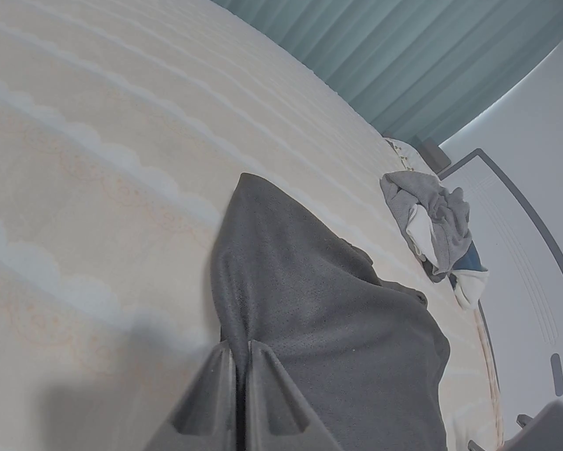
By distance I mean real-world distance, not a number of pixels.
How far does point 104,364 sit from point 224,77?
12.75 inches

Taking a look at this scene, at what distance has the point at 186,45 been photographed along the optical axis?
0.256m

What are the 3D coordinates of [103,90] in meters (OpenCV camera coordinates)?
(-0.128, -0.104, 0.122)

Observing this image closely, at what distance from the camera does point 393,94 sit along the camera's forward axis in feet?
4.308

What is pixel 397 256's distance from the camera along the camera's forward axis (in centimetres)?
33.6

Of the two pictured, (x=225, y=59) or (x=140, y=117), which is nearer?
(x=140, y=117)

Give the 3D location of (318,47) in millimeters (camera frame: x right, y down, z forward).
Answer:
(259, -1039, 1148)

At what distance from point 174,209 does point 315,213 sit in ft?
0.453

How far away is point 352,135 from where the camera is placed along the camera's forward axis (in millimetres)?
600

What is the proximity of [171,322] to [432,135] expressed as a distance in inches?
76.90

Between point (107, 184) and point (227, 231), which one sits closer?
point (107, 184)

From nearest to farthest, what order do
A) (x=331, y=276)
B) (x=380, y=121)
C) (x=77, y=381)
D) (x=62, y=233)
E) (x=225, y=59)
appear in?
1. (x=77, y=381)
2. (x=62, y=233)
3. (x=331, y=276)
4. (x=225, y=59)
5. (x=380, y=121)

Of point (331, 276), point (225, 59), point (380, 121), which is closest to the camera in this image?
point (331, 276)

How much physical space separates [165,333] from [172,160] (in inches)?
4.18

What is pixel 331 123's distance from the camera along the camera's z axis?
0.505 m

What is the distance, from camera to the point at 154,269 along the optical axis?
0.095 metres

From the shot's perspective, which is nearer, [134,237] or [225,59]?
[134,237]

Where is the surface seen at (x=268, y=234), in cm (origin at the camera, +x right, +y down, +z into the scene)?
(-0.8, 0.6, 14.5)

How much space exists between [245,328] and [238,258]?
38 mm

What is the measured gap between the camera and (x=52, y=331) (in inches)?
2.05

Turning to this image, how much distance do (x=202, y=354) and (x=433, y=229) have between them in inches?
18.02

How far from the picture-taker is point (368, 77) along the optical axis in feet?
4.111

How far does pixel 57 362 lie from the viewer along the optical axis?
4.8 cm
